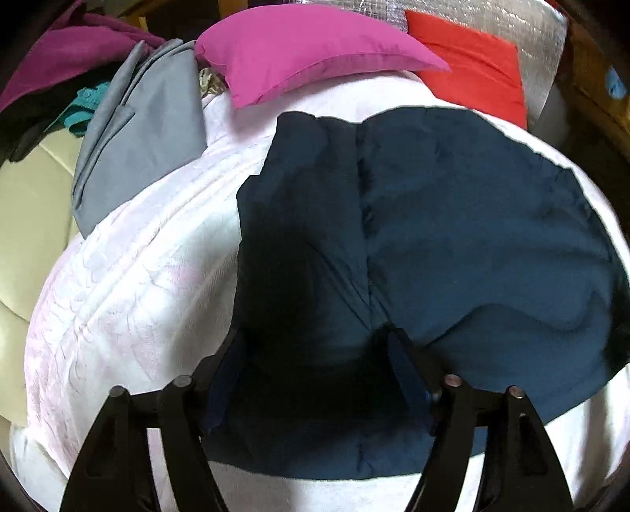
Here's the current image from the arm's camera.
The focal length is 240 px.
Query: In the actual world, the navy garment at pixel (452, 244) is how far from the point at (424, 257)? Measure in millimetres. Write absent for anything that's not in the picture.
Result: 21 mm.
Query: is there a white bedspread here
Yes or no?
Result: Yes.
Query: Given the point at (119, 220) and the point at (176, 344), return the one closer to the camera.
Result: The point at (176, 344).
Query: Find a grey cloth and give the pixel. Write absent for anything that's not in the picture.
Result: (138, 138)
